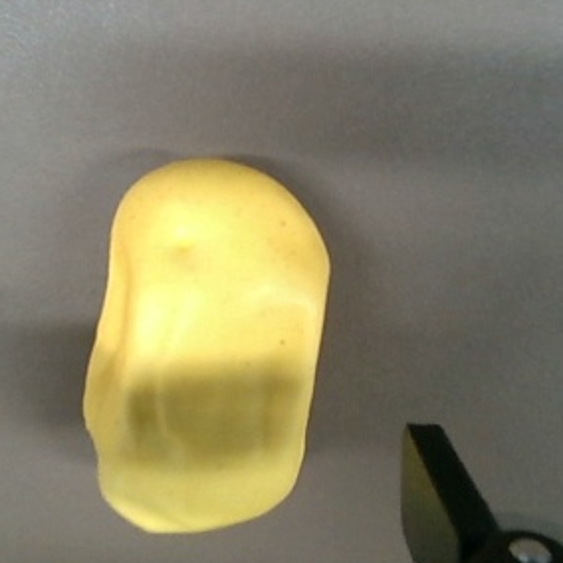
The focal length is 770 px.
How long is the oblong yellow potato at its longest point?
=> About 8.6cm, I think.
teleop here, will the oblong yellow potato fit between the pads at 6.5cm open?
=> Yes
